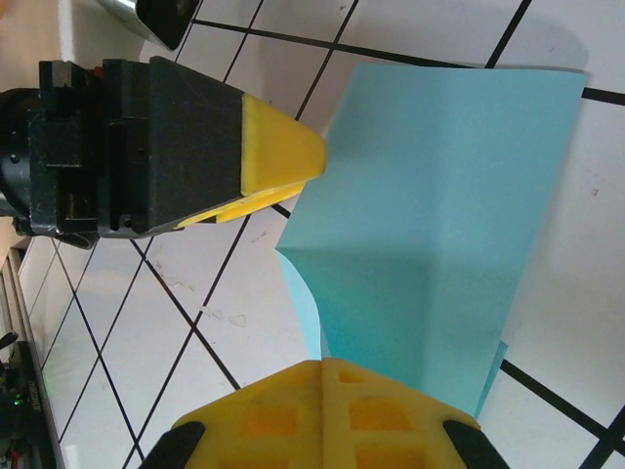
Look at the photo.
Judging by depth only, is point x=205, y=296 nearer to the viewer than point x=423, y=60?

no

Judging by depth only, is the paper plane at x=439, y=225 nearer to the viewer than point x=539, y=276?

no

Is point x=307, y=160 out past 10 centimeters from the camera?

yes

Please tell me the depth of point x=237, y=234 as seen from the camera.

25.0 centimeters

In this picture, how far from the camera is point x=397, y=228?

16.9 centimeters

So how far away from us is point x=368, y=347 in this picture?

16.1 centimeters

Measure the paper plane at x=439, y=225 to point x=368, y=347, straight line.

5.9 centimeters

